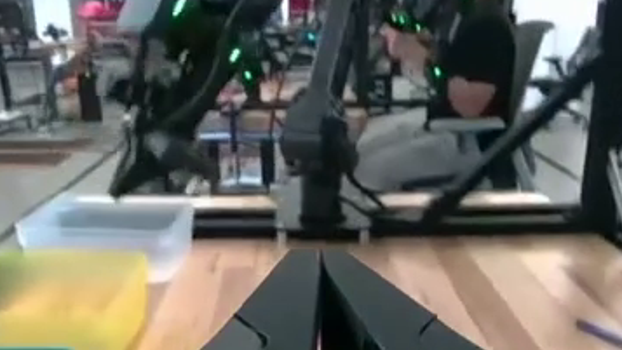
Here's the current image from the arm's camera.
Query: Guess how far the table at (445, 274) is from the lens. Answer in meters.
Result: 0.648 meters
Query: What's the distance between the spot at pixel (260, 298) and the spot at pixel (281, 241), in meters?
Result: 0.656 meters
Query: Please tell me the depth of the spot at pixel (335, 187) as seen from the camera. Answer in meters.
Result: 0.755 meters
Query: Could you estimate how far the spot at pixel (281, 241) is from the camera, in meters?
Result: 0.732 meters
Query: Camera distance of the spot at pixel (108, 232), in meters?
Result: 0.609 meters
